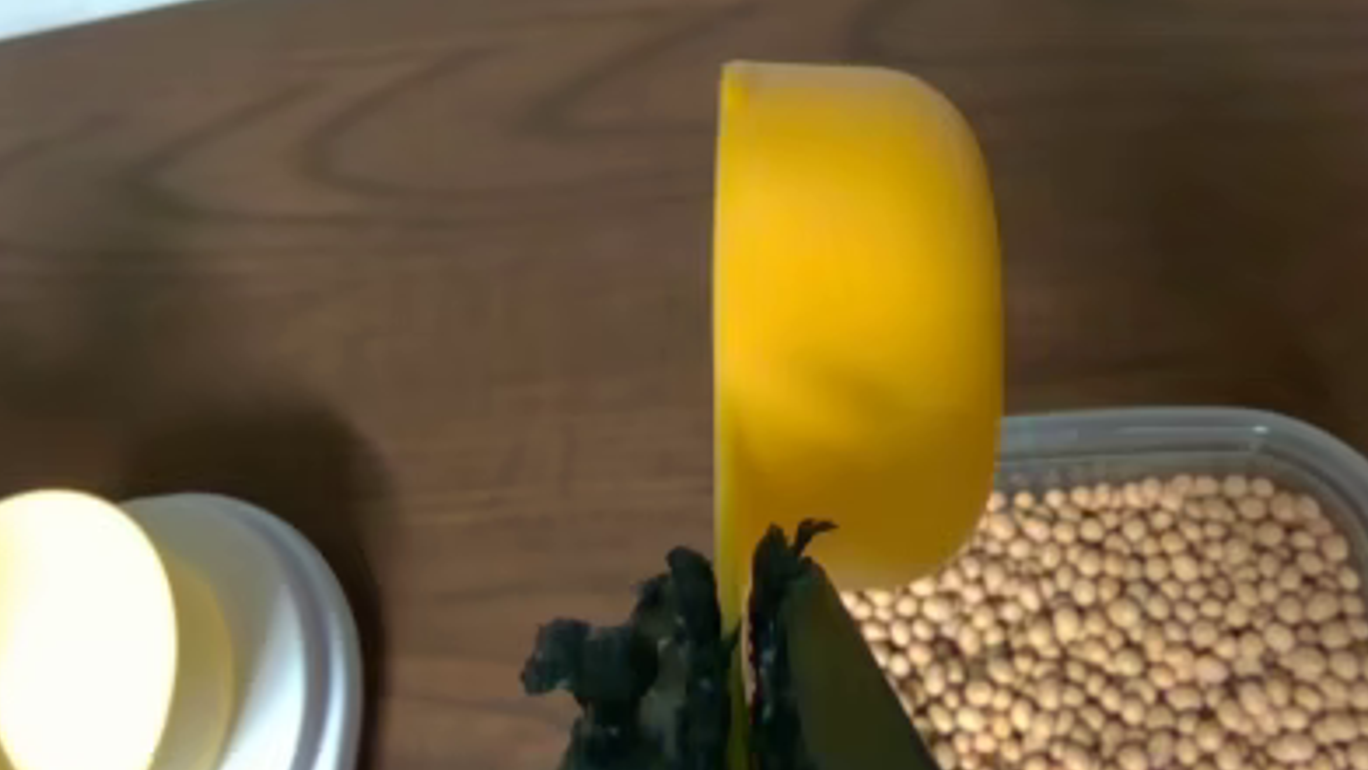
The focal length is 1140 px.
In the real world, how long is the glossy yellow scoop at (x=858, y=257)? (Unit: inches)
2.2
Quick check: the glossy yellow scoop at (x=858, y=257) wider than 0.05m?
No.
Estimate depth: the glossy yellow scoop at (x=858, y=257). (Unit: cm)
10.9
